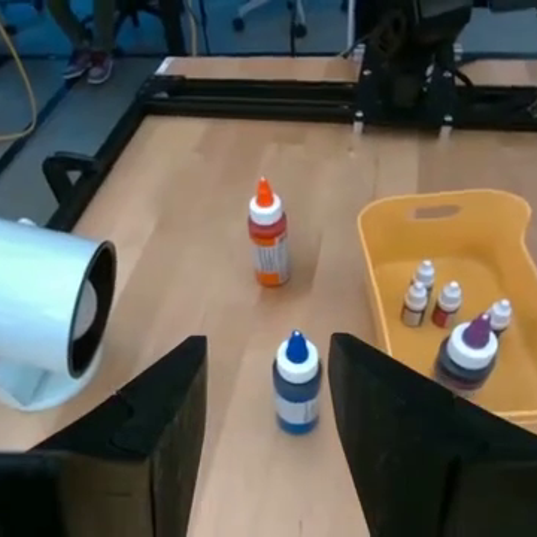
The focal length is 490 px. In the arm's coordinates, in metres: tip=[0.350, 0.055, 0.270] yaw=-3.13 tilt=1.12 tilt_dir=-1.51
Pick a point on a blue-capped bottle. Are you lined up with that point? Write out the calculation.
Blue-capped bottle: at (296, 384)
Going straight down, the gripper lands: below the picture
Offset right in the picture ≈ 0.012 m
Offset up in the picture ≈ 0.107 m
Picture right, in the arm's axes = (cos(yaw), sin(yaw)) = (cos(-3.13), sin(-3.13)) = (-1.000, -0.012)
Picture up, in the arm's axes = (-sin(yaw), cos(yaw)) = (0.012, -1.000)
Move = offset right * picture right + offset up * picture up = 0.012 * (-1.000, -0.012) + 0.107 * (0.012, -1.000) = (-0.011, -0.107) m
Goal = tip + move = (0.350, 0.055) + (-0.011, -0.107) = (0.339, -0.052) m
Distance to move = sqrt((-0.011)^2 + (-0.107)^2) = 0.108 m
Lined up (within 0.02 m)? 0.108 >= 0.02, so no
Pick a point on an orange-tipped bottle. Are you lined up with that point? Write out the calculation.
Orange-tipped bottle: at (267, 236)
Going straight down, the gripper lands: below the picture
Offset right in the picture ≈ 0.002 m
Offset up in the picture ≈ 0.257 m
Picture right, in the arm's axes = (cos(yaw), sin(yaw)) = (cos(-3.13), sin(-3.13)) = (-1.000, -0.012)
Picture up, in the arm's axes = (-sin(yaw), cos(yaw)) = (0.012, -1.000)
Move = offset right * picture right + offset up * picture up = 0.002 * (-1.000, -0.012) + 0.257 * (0.012, -1.000) = (0.001, -0.257) m
Goal = tip + move = (0.350, 0.055) + (0.001, -0.257) = (0.351, -0.202) m
Distance to move = sqrt(0.001^2 + (-0.257)^2) = 0.257 m
Lined up (within 0.02 m)? 0.257 >= 0.02, so no
